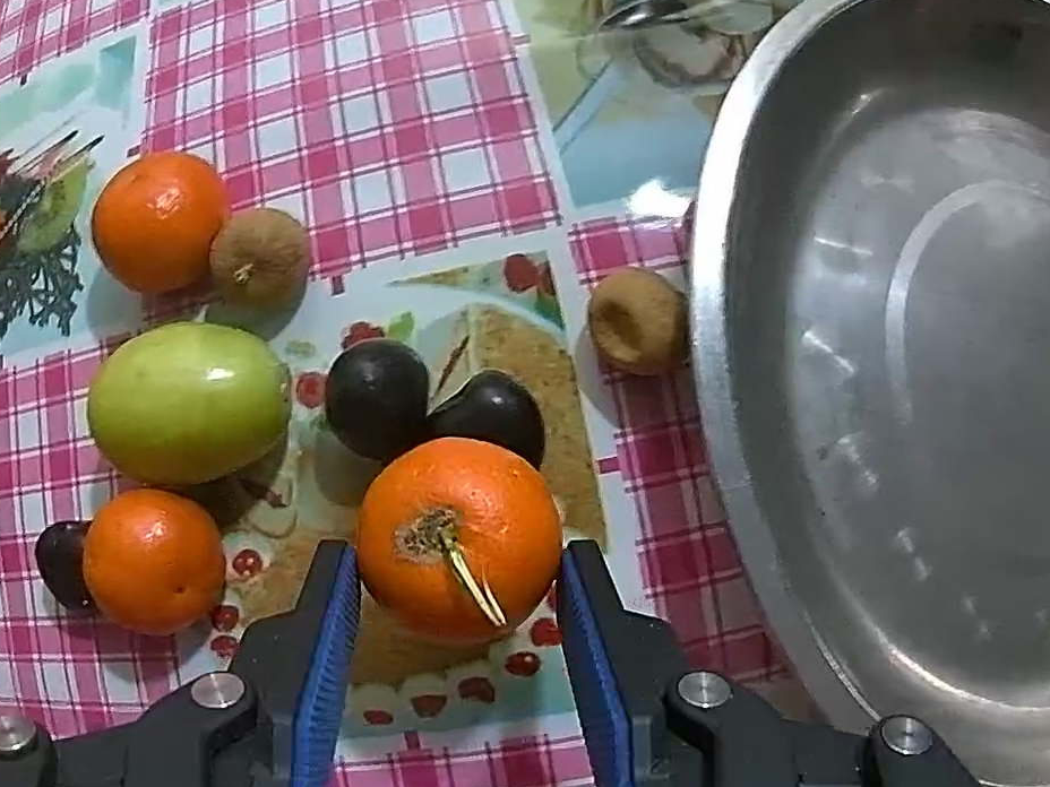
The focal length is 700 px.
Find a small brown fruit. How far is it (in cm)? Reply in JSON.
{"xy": [638, 312], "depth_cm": 14.5}
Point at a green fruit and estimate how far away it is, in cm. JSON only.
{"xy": [192, 398], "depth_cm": 14.7}
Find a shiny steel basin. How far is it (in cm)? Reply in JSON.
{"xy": [991, 357], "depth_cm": 15.0}
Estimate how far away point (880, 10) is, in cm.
14.4
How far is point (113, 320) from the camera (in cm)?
19.3
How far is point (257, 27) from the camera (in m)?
0.20
